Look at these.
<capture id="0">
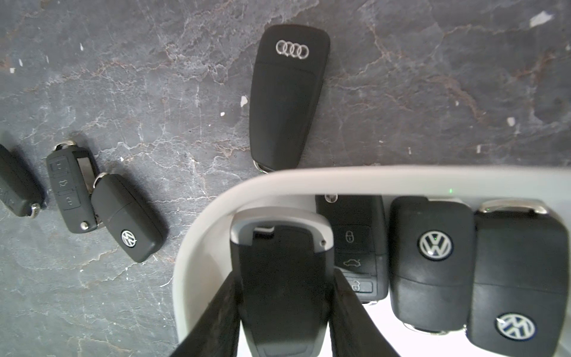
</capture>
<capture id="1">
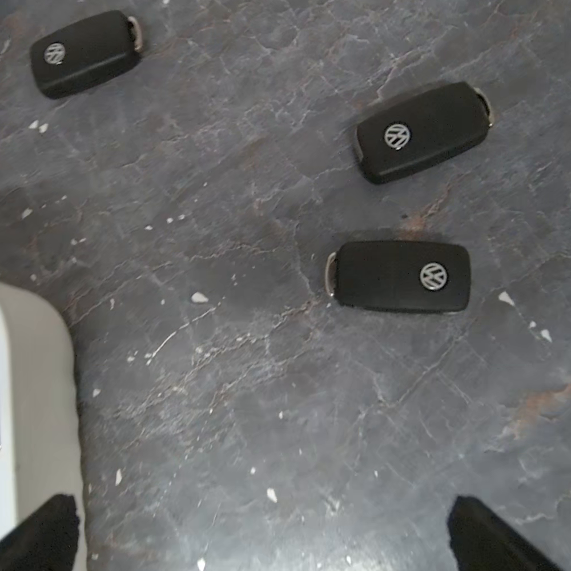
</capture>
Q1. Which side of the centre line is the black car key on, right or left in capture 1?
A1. right

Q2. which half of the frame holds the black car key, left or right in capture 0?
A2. left

